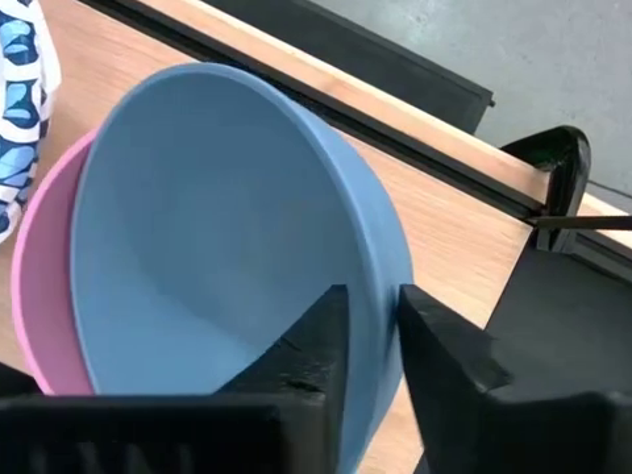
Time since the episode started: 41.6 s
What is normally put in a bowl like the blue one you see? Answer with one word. Food
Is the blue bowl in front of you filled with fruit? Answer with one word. No
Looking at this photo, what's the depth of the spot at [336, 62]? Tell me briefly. Roughly 25.4 inches.
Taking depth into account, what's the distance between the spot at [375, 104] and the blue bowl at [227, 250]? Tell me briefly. About 6.1 inches, straight-line.
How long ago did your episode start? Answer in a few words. 41.6 seconds ago
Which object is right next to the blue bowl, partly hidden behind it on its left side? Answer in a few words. a pink bowl
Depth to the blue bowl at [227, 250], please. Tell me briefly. I'd say 6.8 inches.
